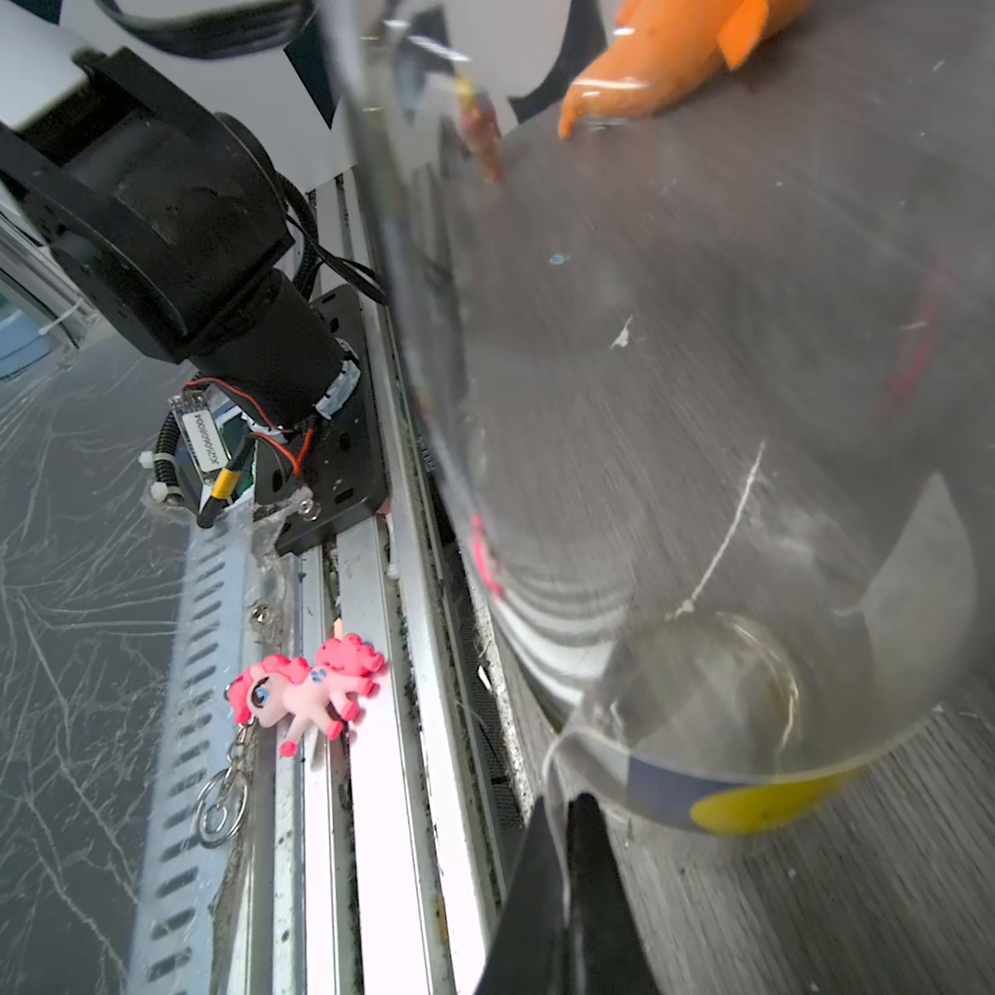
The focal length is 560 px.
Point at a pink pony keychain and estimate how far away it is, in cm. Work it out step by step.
Position in the image: (278, 689)
Edges: (294, 659), (335, 739)
Size in pixels = sqrt((335 - 294)^2 + (739 - 659)^2) = 90 px
True size: about 3.5 cm
Depth = focal length * true size / size in pixels = 560 * 3.5 / 90 = 21.8 cm
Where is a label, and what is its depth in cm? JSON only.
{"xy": [206, 444], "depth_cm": 30.3}
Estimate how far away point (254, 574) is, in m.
0.27
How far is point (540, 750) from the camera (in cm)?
18.4
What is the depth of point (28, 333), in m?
0.53
